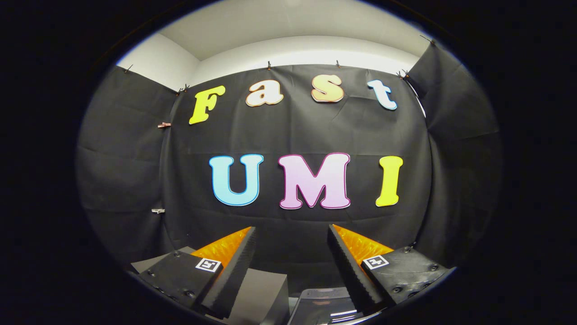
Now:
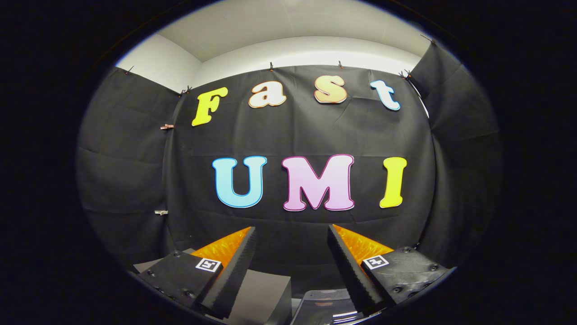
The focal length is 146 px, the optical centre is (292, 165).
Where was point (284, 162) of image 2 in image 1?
[280, 160]
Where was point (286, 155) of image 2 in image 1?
[283, 153]
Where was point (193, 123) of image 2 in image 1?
[190, 122]
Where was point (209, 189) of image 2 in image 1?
[206, 188]
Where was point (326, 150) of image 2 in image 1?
[322, 149]
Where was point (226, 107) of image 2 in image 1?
[223, 105]
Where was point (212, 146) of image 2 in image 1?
[209, 145]
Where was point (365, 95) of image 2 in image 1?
[362, 95]
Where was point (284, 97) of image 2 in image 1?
[281, 96]
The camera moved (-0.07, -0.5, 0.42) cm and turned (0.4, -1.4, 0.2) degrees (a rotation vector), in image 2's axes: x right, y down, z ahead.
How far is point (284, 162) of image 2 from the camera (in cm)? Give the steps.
Match in image 1: (280, 160)
Lens distortion: small
Corrected for the turn = (280, 160) rotated by (-0.4, 1.4, -0.2) degrees = (284, 161)
Parallax in y = 161 − 162 = -1 px, too small to triangulate
Depth by eye ≈ 72.8 cm
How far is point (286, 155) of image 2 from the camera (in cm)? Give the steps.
Match in image 1: (283, 153)
Lens distortion: small
Corrected for the turn = (283, 153) rotated by (-0.4, 1.4, -0.2) degrees = (287, 154)
Parallax in x = 287 − 286 = 1 px, too small to triangulate
Depth by eye ≈ 73.1 cm
